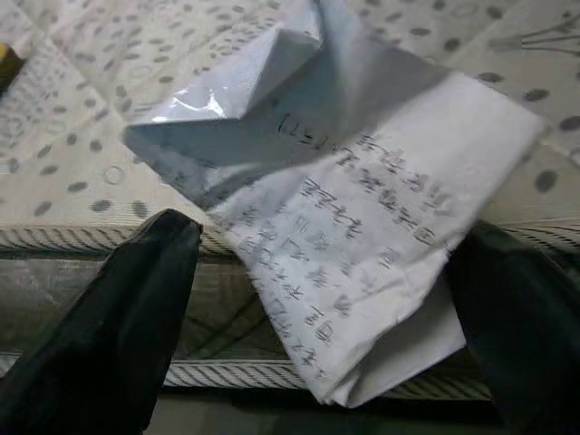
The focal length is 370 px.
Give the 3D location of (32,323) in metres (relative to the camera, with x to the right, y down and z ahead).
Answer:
(-0.105, 0.044, 0.151)

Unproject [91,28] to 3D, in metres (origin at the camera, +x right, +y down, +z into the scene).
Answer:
(-0.120, -0.112, 0.222)

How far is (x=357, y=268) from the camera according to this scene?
8.5 centimetres

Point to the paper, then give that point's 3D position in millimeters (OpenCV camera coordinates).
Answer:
(363, 226), at (17, 3, 84)

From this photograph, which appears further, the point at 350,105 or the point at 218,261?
the point at 218,261

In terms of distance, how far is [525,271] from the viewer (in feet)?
0.22

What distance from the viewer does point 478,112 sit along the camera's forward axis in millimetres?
77

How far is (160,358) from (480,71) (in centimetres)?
14.8

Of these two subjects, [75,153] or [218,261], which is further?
[75,153]

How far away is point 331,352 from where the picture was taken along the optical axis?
87mm

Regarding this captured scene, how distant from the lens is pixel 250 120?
0.09 metres

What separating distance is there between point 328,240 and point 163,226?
38mm

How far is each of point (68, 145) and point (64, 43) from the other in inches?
3.61

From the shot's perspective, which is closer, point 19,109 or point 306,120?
point 306,120

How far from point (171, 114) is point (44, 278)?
0.317 feet

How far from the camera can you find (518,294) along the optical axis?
2.64 inches

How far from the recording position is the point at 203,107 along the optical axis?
0.09m

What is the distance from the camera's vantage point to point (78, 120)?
0.581ft
